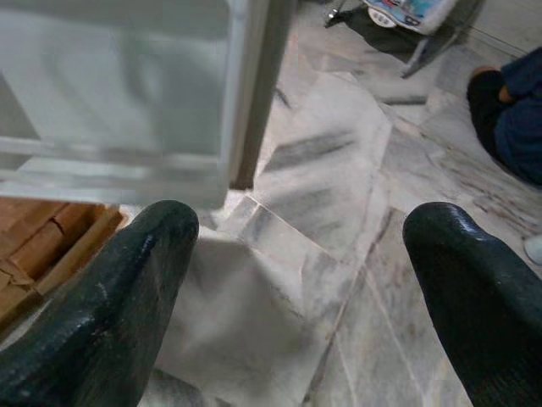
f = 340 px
Of point [409, 197] and point [225, 370], which has the smaller depth?
point [225, 370]
Tell me the distance from the viewpoint to point [373, 157]. [millimeters]
1108 millimeters
Which one is deeper in the image, point [382, 120] or point [451, 208]?
point [382, 120]
